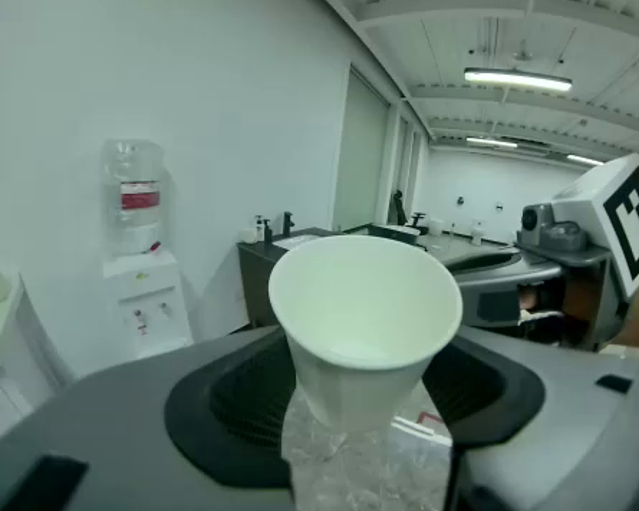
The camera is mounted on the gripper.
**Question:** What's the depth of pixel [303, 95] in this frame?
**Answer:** The estimated depth of pixel [303, 95] from the camera is 1.41m.

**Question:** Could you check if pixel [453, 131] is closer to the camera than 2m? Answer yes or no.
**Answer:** no

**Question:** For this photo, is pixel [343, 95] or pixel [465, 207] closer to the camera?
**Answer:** Between pixel [465, 207] and pixel [343, 95], the nearer to the camera turns out to be pixel [343, 95].

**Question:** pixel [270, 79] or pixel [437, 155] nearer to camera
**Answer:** Of pixel [270, 79] and pixel [437, 155], the one in front from the camera's view is pixel [270, 79].

